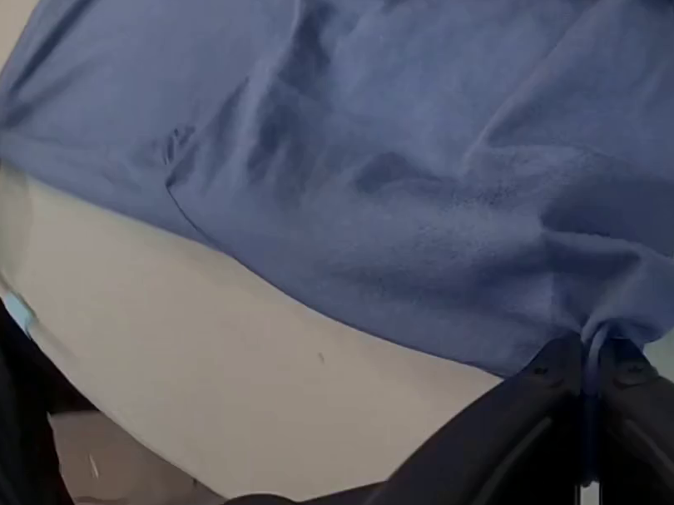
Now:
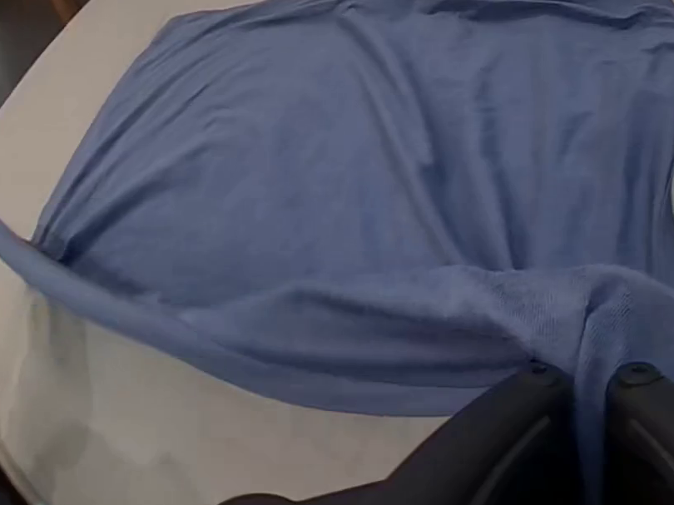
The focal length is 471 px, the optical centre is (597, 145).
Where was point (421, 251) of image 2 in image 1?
out of view
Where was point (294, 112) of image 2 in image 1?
out of view
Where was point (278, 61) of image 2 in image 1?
out of view
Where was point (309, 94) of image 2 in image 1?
out of view
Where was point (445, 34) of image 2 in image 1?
out of view
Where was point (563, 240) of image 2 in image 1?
out of view
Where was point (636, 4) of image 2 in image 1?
out of view
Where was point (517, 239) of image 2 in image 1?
out of view
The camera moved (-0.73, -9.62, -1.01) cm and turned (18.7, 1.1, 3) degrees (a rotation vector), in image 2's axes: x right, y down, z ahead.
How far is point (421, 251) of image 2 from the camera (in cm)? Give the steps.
Same point in image 1: out of view, so can't triangulate
Depth ~ 26.7 cm
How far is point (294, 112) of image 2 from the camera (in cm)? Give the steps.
Same point in image 1: out of view, so can't triangulate
Depth ~ 35.2 cm
